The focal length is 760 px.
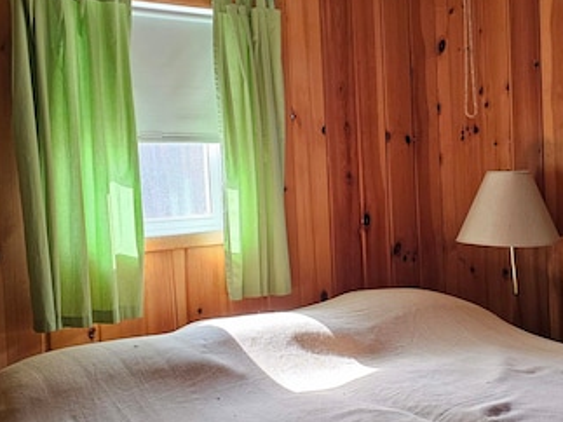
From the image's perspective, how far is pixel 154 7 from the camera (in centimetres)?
300

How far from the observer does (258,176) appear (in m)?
3.08

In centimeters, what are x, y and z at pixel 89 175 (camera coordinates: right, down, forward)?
(-66, -12, 273)

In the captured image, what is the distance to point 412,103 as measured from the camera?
12.2 feet

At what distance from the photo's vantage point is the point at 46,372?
91.4 inches

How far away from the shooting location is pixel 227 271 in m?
3.01

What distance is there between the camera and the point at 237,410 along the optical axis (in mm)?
2243

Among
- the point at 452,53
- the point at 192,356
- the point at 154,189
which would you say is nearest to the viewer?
the point at 192,356

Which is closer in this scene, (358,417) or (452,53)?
(358,417)

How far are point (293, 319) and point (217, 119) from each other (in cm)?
89

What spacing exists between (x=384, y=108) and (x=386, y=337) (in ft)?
4.05

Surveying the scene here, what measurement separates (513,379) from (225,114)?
4.85 feet

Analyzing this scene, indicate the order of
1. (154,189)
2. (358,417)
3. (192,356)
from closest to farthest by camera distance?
(358,417) → (192,356) → (154,189)

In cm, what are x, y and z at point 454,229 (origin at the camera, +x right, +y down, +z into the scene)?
(85, 9, 369)

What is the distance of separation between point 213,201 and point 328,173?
557mm

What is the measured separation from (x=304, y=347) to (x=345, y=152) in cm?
111

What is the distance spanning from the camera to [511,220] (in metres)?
3.00

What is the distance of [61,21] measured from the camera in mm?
2675

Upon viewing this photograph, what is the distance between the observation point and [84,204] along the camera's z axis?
2.68 metres

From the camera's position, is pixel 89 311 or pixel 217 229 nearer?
pixel 89 311

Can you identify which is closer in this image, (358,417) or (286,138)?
(358,417)

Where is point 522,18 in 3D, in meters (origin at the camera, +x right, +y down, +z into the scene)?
(1.06, -0.85, 3.29)

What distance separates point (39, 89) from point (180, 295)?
919 millimetres
